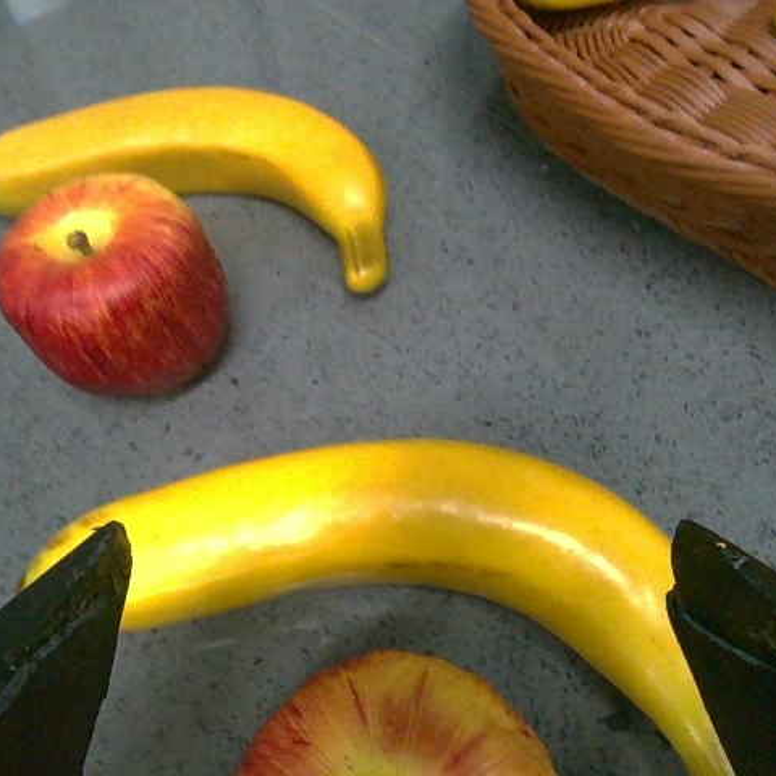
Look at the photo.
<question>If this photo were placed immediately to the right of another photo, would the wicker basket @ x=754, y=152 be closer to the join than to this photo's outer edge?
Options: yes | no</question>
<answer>no</answer>
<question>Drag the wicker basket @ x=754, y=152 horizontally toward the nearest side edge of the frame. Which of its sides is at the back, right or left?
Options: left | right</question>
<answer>left</answer>
